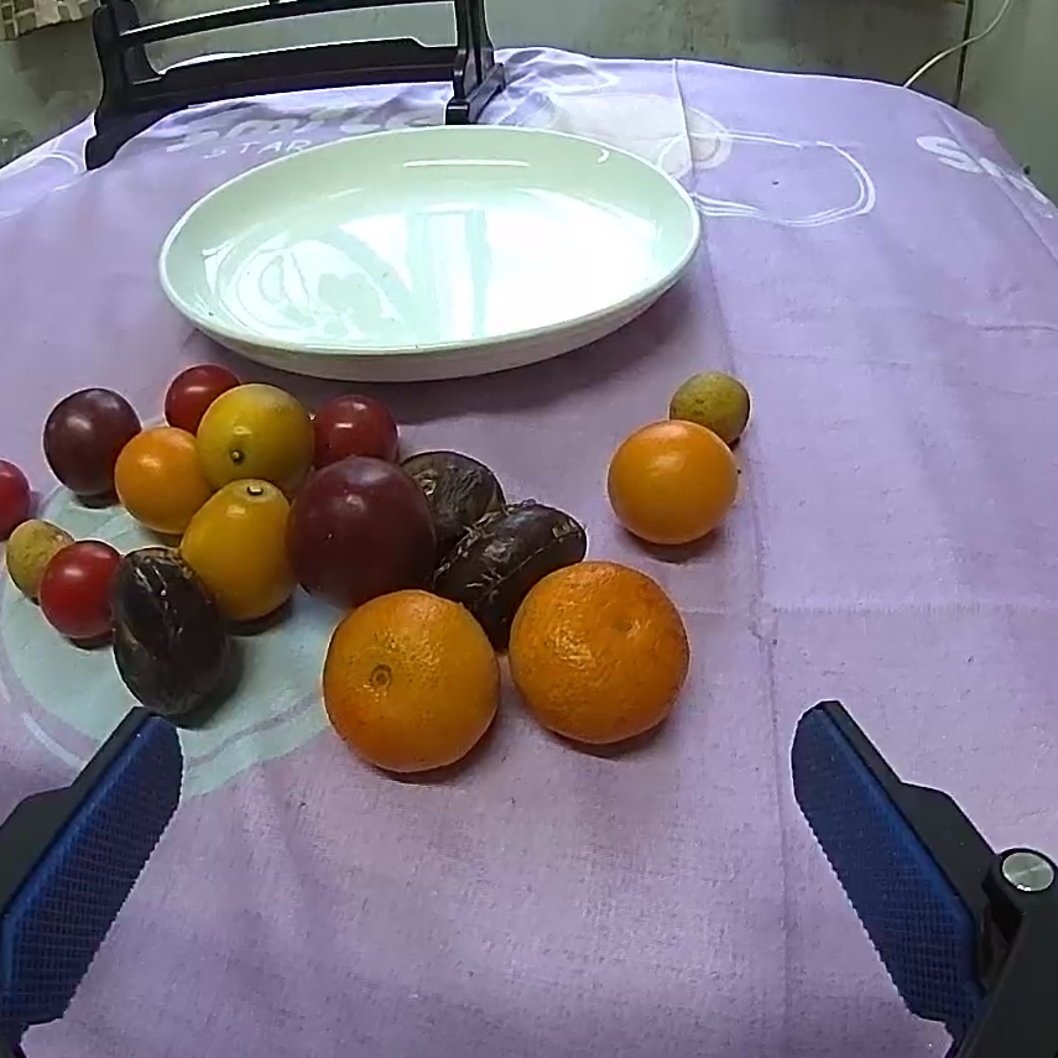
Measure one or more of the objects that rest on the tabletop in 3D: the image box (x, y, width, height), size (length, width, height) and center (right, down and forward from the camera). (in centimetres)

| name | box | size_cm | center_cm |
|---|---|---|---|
| dark purple round fruit | [287, 457, 149, 151] | [3.7, 2.9, 4.4] | [-4.3, 0.9, 19.8] |

